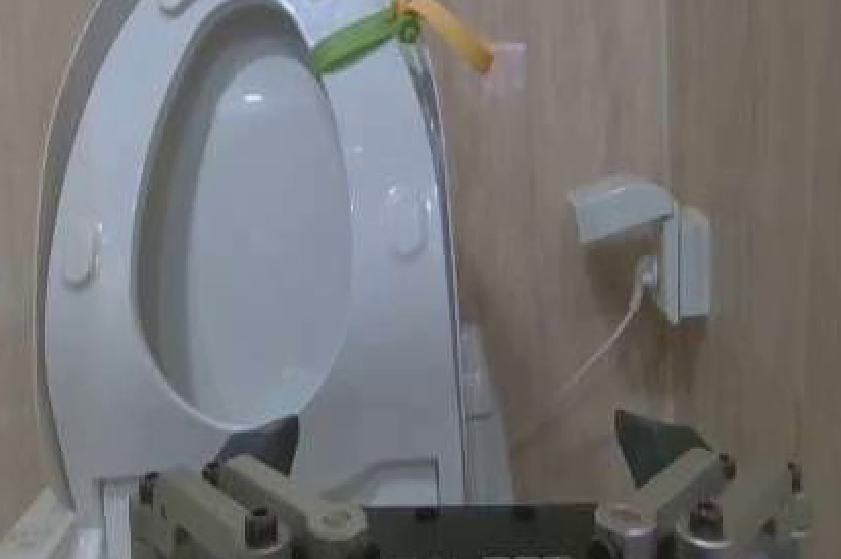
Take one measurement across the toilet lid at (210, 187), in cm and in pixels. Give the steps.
Real size ≈ 37.1 cm
Opposite edges: (41, 190), (443, 184)
Size in the image = √((443 − 41)² + (190 − 184)²) = 402 px
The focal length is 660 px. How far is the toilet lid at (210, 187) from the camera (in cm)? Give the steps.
Depth = focal length × real size ÷ size in the image = 660 × 37.1 ÷ 402 = 60.9 cm
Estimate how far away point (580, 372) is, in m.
0.928
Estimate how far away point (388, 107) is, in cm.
59.0
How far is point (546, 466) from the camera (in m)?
0.939
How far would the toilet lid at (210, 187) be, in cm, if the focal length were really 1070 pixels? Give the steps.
Depth = focal length × real size ÷ size in the image = 1070 × 37.1 ÷ 402 = 98.7 cm
